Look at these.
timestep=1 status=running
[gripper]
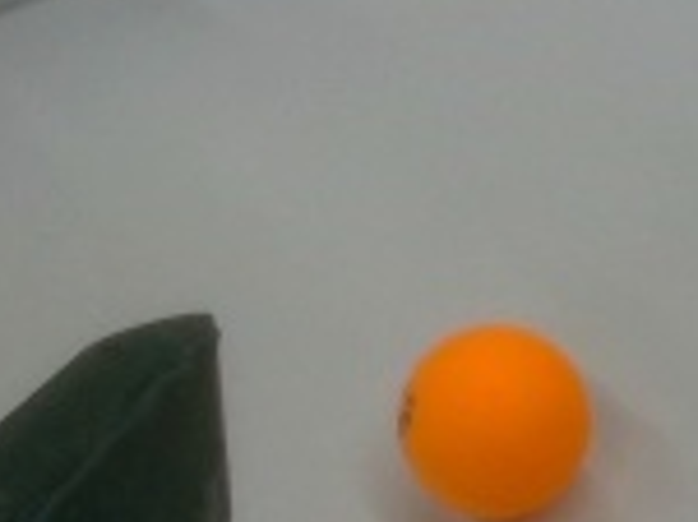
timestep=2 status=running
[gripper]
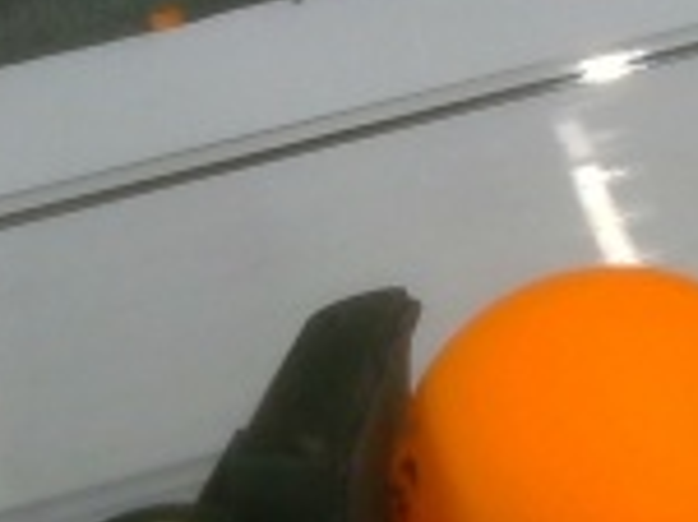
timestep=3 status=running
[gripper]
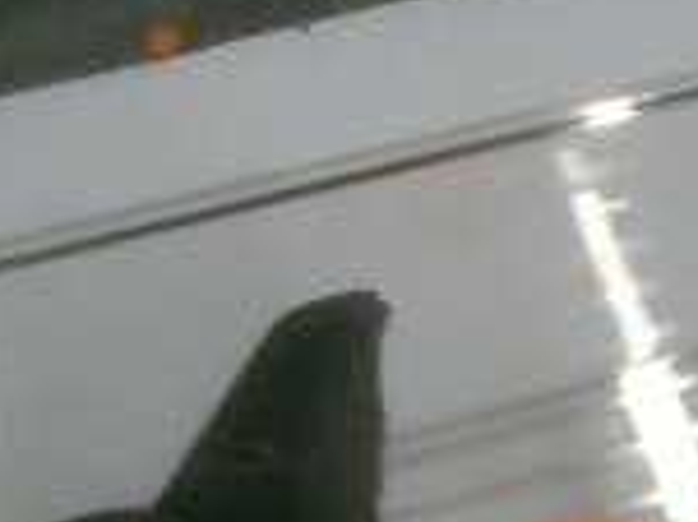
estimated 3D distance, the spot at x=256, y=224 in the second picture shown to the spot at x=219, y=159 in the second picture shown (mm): 83
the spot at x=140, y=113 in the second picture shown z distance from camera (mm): 240
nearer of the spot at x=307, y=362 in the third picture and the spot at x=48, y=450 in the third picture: spot at x=307, y=362 in the third picture
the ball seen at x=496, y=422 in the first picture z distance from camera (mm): 196
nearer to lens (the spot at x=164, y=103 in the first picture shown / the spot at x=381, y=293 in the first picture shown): spot at x=381, y=293 in the first picture shown
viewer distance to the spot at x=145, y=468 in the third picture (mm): 190
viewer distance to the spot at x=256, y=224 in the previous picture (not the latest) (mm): 211
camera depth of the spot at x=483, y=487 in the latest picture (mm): 176
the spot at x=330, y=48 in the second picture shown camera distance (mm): 242
